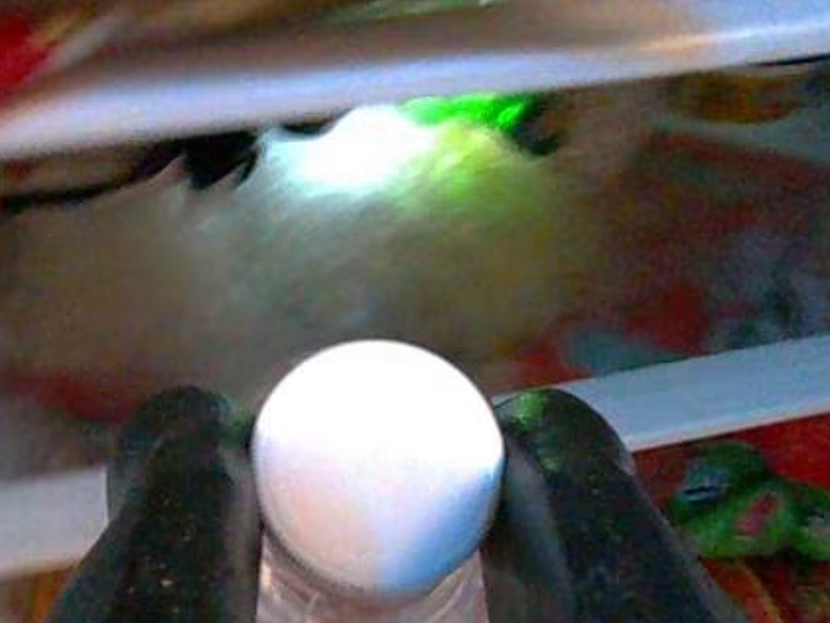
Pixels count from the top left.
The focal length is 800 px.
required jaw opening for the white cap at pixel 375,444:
28mm
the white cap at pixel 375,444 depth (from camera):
89mm
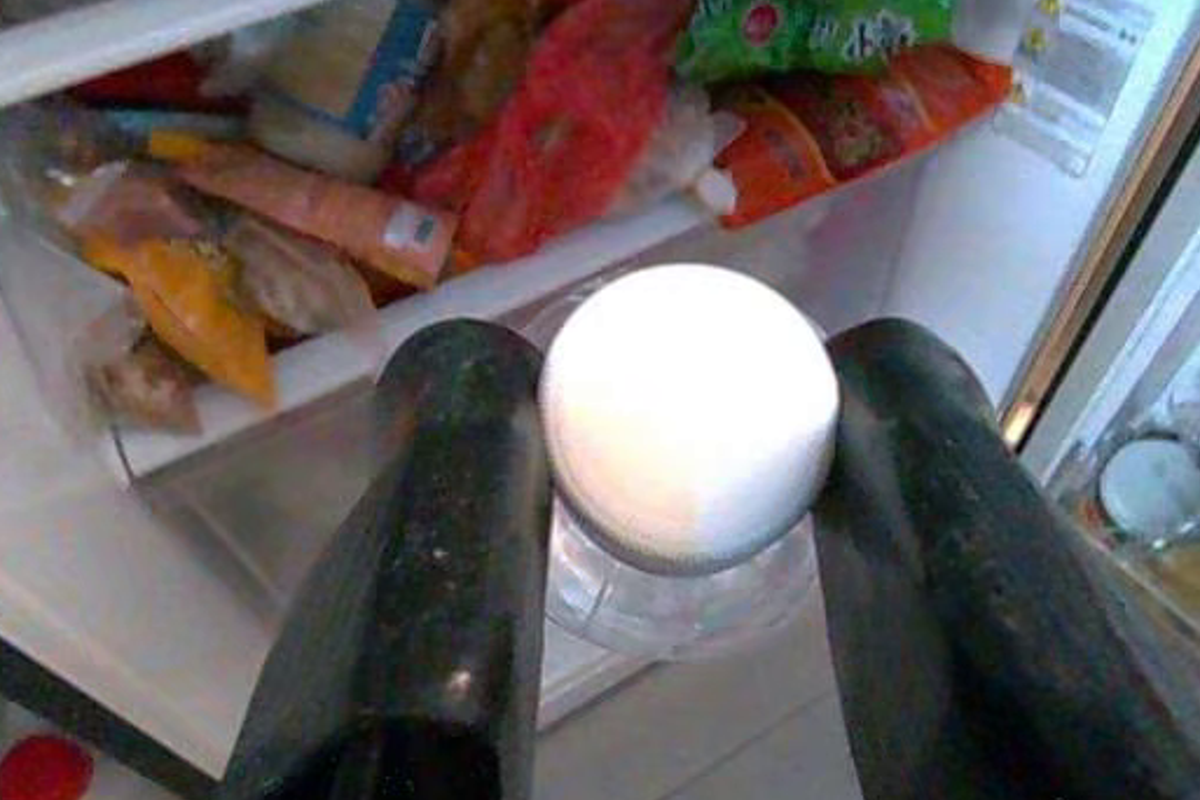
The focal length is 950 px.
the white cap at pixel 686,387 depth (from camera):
86mm
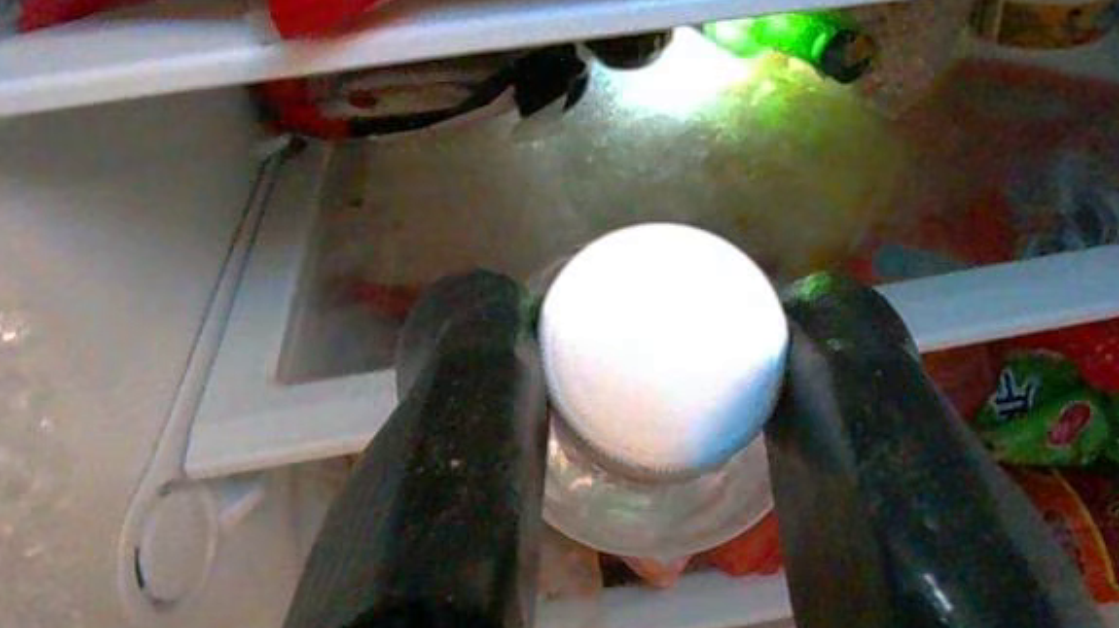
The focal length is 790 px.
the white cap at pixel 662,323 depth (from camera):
89mm
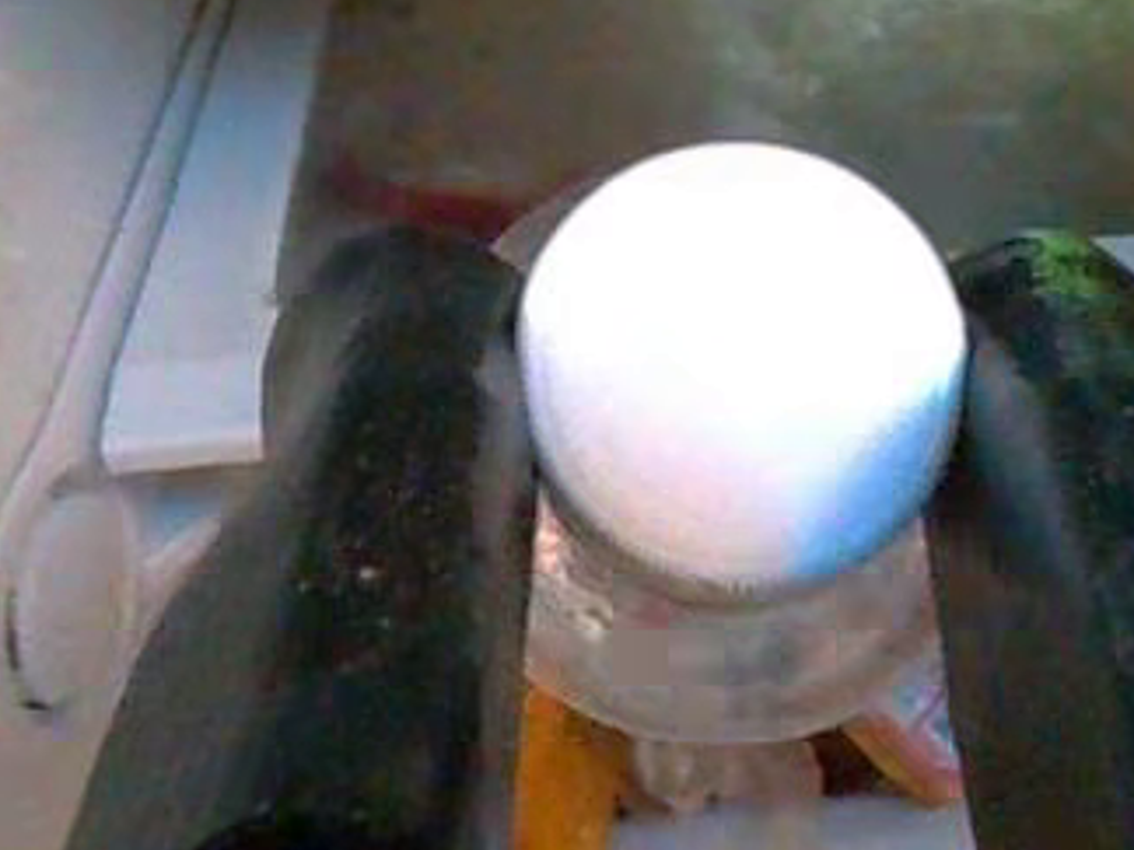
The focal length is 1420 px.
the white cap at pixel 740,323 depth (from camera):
89mm
